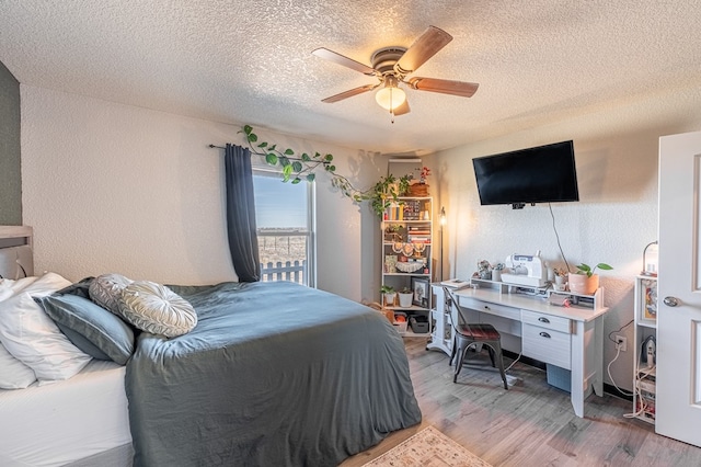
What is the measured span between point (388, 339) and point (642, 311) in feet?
6.05

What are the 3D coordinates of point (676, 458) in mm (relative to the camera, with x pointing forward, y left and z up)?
(1770, -1917, -1324)

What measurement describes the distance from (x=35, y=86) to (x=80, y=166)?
0.59 metres

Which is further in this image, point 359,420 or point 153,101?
point 153,101

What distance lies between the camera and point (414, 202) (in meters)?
3.88

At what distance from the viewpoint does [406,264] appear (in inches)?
150

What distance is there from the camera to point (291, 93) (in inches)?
89.0

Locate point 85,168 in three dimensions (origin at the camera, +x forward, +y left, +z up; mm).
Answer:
(2361, 2076, 512)

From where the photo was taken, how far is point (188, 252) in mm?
2803

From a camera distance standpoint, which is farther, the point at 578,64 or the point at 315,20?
the point at 578,64

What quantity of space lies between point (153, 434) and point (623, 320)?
327 cm

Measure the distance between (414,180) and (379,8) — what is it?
271 centimetres

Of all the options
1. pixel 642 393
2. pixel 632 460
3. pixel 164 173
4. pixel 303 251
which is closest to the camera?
pixel 632 460

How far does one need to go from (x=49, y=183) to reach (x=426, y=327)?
12.6 feet

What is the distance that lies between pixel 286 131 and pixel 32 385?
2.67m

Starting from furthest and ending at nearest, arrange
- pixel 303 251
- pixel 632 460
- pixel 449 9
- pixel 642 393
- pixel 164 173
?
1. pixel 303 251
2. pixel 164 173
3. pixel 642 393
4. pixel 632 460
5. pixel 449 9

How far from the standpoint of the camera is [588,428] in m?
2.06

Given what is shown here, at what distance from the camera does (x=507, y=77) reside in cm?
199

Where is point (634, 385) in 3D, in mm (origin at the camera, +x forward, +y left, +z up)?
(2143, -2024, -1080)

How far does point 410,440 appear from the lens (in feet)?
6.25

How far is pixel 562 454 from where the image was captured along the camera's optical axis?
181 centimetres

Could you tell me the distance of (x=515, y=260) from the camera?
115 inches
